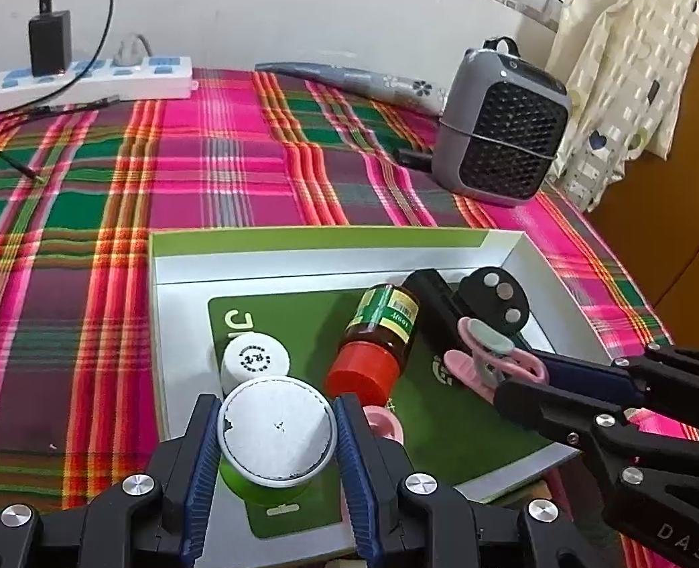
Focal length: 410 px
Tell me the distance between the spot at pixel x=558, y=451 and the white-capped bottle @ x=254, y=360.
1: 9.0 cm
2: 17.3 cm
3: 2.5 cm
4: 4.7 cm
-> 2
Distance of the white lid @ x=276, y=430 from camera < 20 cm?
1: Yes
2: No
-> 1
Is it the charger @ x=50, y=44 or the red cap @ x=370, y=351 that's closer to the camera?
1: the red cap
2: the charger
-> 1
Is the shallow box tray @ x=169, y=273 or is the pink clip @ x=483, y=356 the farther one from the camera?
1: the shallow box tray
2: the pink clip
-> 1
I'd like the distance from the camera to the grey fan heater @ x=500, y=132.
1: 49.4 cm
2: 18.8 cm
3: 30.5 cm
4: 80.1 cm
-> 3
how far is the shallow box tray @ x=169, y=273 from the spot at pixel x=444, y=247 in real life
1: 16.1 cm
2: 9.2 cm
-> 1
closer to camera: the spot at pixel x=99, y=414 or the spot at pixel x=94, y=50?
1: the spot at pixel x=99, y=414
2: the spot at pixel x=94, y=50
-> 1
